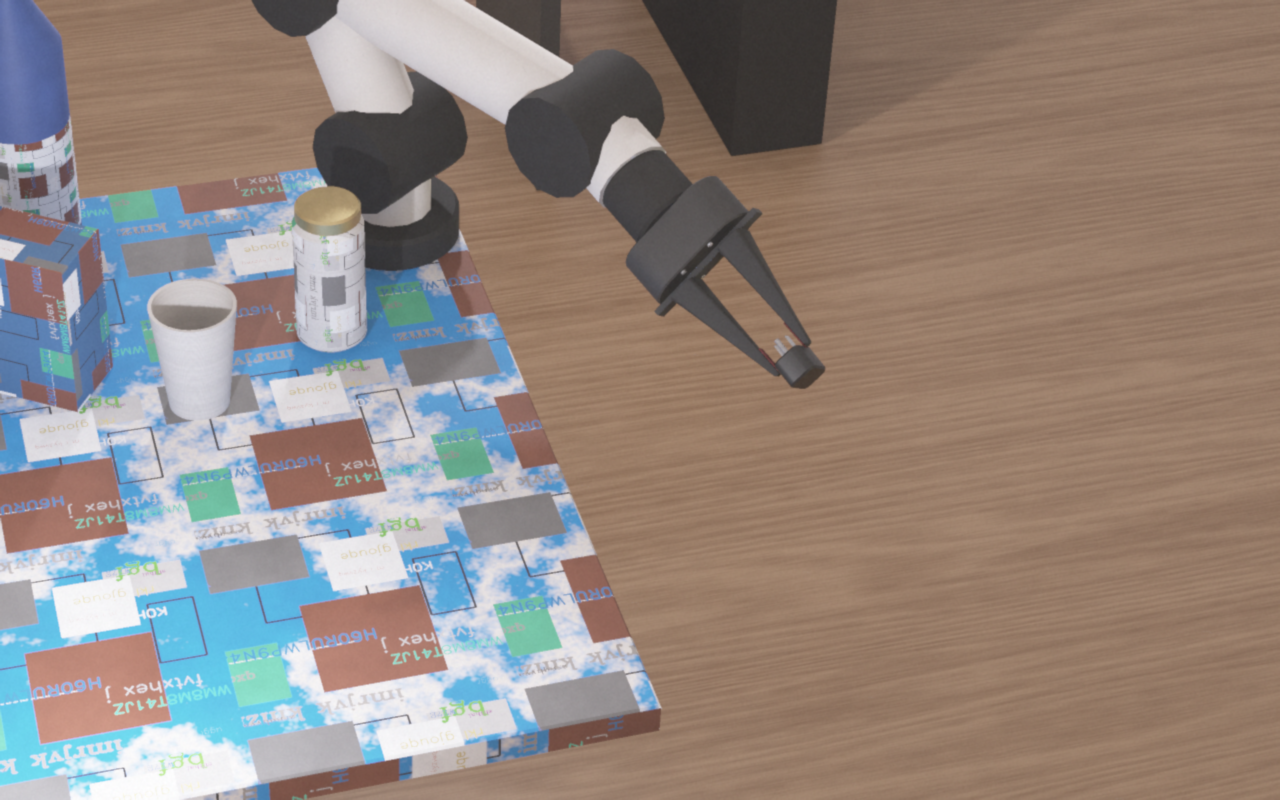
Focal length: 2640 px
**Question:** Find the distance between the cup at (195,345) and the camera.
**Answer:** 2.24m

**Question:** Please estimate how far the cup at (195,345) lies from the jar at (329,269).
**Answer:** 0.15m

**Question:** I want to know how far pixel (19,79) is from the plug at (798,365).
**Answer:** 0.73m

